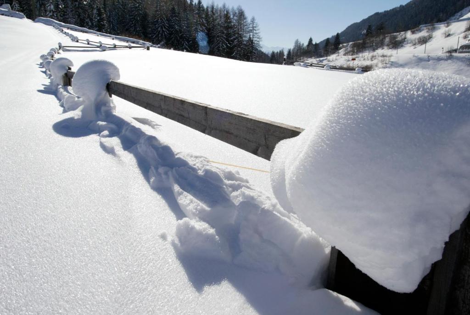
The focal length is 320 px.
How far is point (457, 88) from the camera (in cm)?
139.7
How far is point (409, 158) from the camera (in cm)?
137.0
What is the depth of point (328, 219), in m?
1.486
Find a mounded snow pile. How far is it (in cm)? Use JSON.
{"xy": [95, 86], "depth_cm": 436.5}
